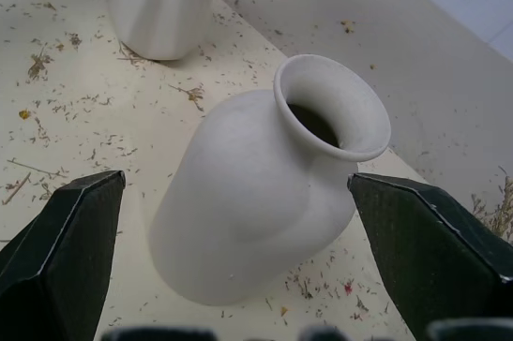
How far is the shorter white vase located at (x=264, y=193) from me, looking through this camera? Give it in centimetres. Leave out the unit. 13
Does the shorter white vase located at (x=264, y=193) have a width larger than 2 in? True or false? true
